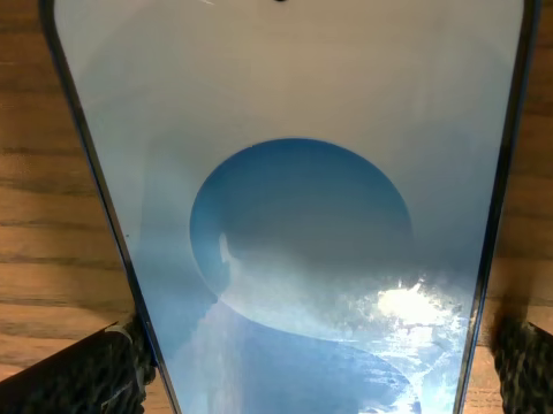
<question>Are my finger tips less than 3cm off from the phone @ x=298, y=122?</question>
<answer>no</answer>
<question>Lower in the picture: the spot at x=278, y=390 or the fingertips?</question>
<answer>the spot at x=278, y=390</answer>
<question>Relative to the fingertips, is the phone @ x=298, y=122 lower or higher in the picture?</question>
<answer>higher</answer>
